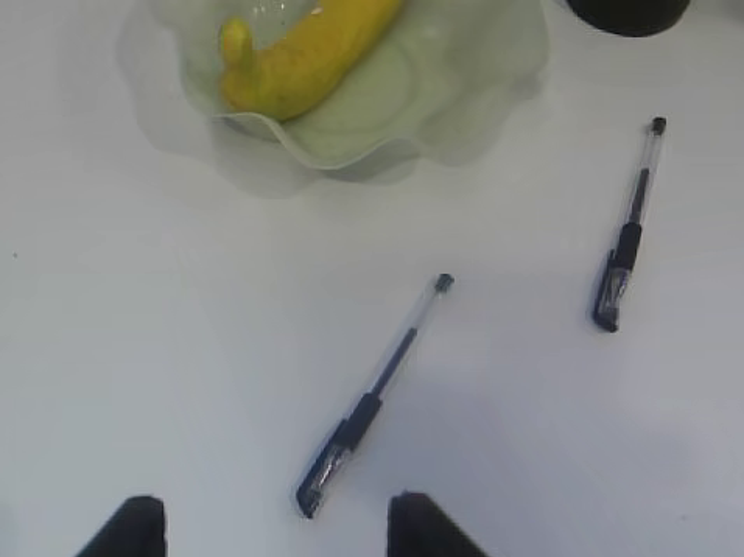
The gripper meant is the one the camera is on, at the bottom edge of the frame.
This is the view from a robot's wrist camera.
Looking at the gripper, is the pale green plate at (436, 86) off to its left or its right? I'd say right.
What advance is still needed to bring the fingertips level with the pale green plate, in centimeters? 39.2 centimetres from the fingertips.
quick check: the pen at (343, 444) left or right of the tool tip Going by the photo, right.
Looking at the image, how far left or right of the fingertips is the yellow banana, in centimeters? Close to 0.5 centimetres right.
How deep is the yellow banana relative to the fingertips, in the gripper's pointing direction, in centimeters? 33.6 centimetres more.
How much approach distance remains between the fingertips and the pen at (343, 444), in centimeters? 22.4 centimetres along the approach axis.
